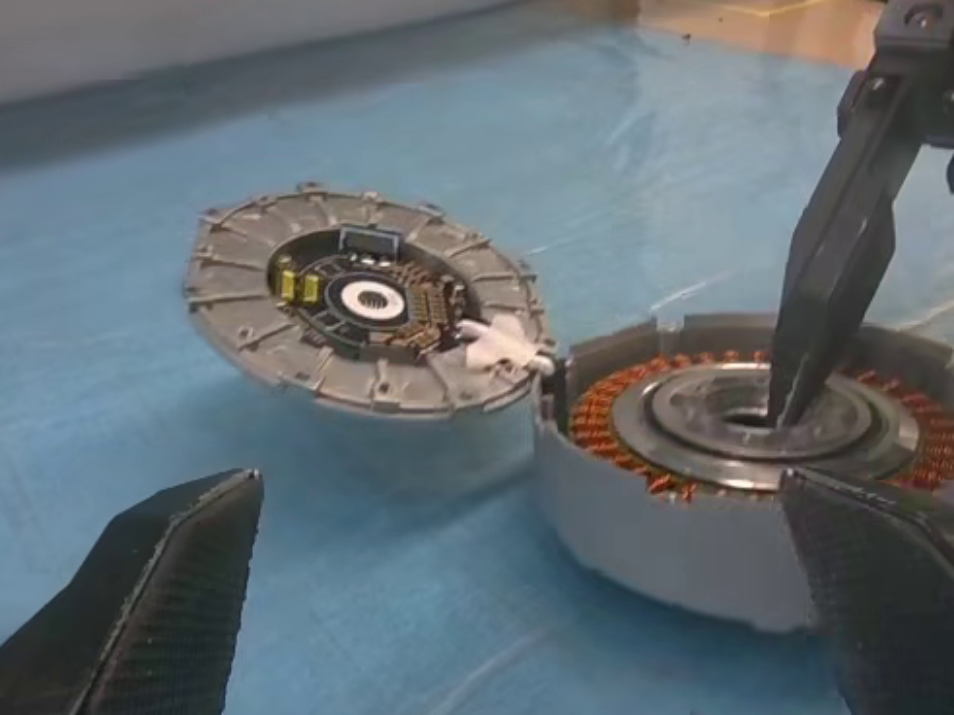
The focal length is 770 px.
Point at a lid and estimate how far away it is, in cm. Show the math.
Position in the image: (366, 302)
Edge pixels: (190, 261), (553, 346)
Size in pixels = √((553 − 190)² + (346 − 261)²) = 373 px
True size ≈ 8.7 cm
Depth = focal length × true size / size in pixels = 770 × 8.7 / 373 = 18.0 cm
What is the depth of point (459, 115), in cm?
44.7
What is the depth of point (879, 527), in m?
0.08
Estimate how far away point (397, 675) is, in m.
0.15
